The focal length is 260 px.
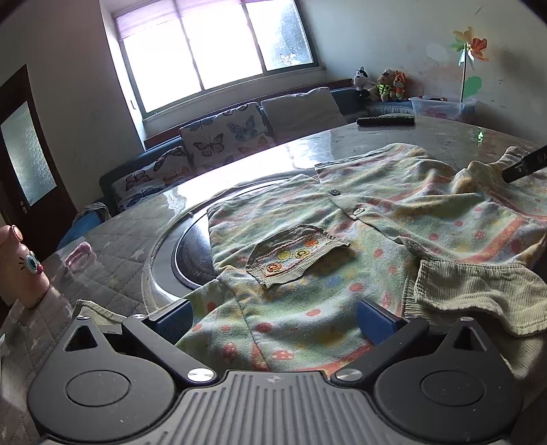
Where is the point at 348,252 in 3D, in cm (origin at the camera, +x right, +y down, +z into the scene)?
(6.0, 1.0, 20.4)

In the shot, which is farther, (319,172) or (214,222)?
(319,172)

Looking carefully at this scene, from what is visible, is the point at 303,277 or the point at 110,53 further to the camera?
the point at 110,53

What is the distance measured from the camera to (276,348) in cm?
14.0

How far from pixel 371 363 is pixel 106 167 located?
2163mm

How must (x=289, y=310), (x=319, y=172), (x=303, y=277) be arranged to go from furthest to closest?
(x=319, y=172)
(x=303, y=277)
(x=289, y=310)

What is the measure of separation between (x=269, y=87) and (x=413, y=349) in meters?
2.865

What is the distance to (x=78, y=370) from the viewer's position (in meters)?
0.047

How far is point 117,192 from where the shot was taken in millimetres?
1553

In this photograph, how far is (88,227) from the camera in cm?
120.8

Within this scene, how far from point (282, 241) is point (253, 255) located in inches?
1.24

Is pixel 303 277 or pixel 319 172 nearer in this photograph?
pixel 303 277

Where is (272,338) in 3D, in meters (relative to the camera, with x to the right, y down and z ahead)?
(-0.002, 0.060, 0.148)

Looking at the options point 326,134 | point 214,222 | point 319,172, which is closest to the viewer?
point 214,222

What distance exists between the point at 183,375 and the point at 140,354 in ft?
0.089

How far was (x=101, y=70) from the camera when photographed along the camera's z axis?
1275mm

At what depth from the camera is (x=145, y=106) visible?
2.145 metres

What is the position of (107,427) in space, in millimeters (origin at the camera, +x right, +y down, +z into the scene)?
(-36, 40, 34)

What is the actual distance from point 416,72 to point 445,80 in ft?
0.912

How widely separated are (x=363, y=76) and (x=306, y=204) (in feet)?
7.412

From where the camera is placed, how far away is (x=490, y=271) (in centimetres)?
12.8

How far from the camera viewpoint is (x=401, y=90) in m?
1.596

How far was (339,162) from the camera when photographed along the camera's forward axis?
396mm
